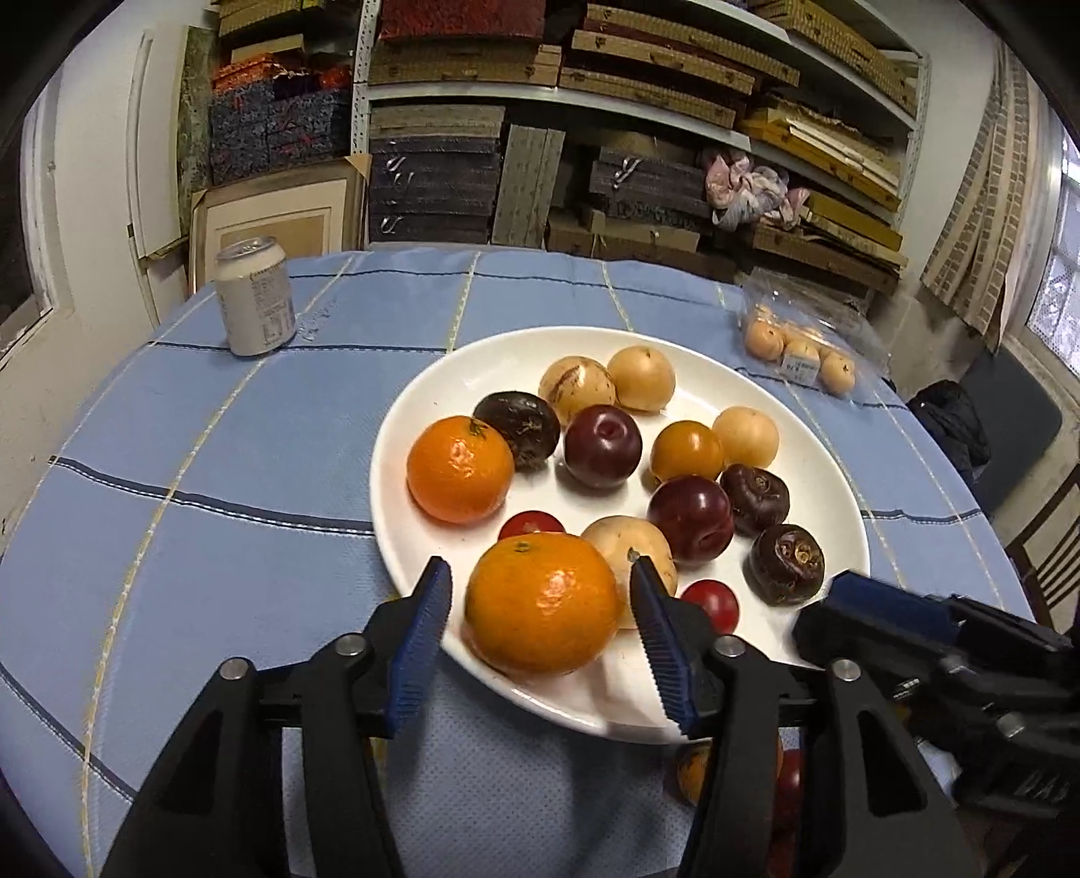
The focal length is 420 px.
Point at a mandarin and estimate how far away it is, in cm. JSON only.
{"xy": [459, 467], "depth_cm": 16.2}
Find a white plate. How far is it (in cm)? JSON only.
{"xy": [609, 699], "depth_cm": 12.9}
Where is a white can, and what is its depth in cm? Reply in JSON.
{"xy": [253, 285], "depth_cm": 23.6}
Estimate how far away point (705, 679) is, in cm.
6.9
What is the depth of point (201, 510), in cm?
17.1
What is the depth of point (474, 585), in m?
0.112
